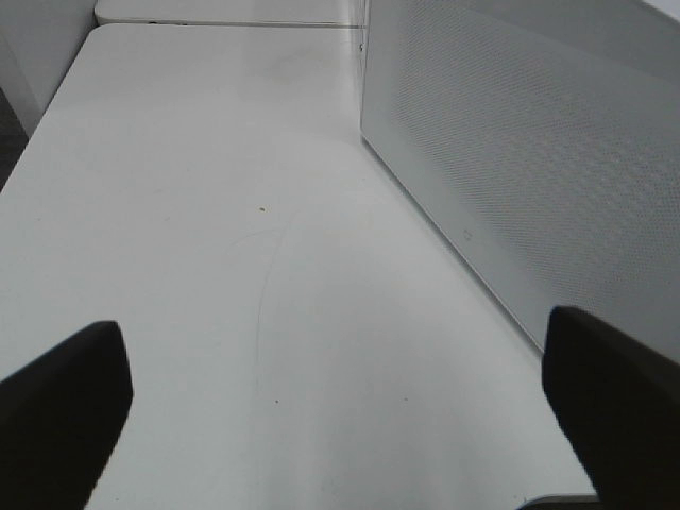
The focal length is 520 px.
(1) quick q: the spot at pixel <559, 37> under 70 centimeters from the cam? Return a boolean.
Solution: True
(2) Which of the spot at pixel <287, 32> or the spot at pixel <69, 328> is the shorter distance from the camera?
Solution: The spot at pixel <69, 328>.
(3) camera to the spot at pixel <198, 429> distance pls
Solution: 35.6 centimeters.
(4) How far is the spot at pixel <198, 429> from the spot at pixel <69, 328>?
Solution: 13.6 centimeters.
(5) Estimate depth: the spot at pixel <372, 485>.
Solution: 33.5 centimeters.
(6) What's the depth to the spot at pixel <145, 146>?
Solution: 55.7 centimeters.
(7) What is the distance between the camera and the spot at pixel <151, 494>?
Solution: 32.9 centimeters.
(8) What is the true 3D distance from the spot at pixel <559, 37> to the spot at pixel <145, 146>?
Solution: 42.0 centimeters.
